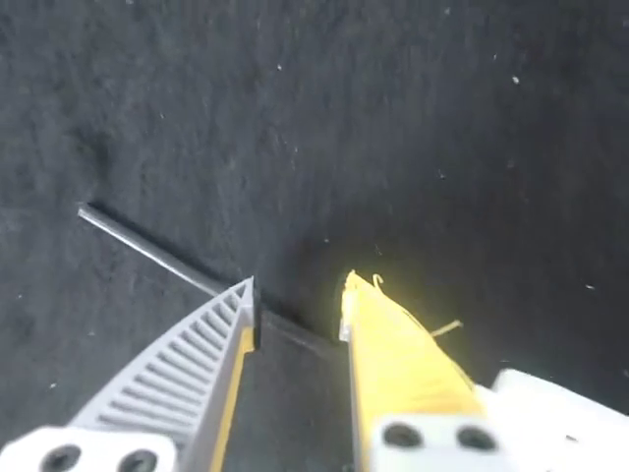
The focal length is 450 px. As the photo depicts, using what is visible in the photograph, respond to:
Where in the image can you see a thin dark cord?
[147,252]

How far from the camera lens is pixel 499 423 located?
0.241ft

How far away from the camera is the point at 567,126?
13.3 cm

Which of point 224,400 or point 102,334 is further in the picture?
point 102,334

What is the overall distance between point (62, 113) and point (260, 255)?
2.84 inches

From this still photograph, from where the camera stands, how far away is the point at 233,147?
13.4cm

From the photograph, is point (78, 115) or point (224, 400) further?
point (78, 115)

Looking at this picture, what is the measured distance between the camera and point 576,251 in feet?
0.45

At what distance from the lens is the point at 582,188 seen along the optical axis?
135 mm

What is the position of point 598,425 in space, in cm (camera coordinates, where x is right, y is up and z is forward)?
(8.5, -5.6, 12.9)

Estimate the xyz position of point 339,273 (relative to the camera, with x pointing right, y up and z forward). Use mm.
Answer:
(11, -14, 140)

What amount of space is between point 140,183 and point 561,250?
0.13 m

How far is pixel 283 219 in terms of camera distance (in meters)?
0.14

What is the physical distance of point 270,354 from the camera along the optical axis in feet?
0.47

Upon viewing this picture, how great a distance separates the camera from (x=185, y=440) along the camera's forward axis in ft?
0.24

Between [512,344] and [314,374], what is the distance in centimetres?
6.3

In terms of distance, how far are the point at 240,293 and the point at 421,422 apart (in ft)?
0.20

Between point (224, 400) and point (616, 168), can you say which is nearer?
point (224, 400)
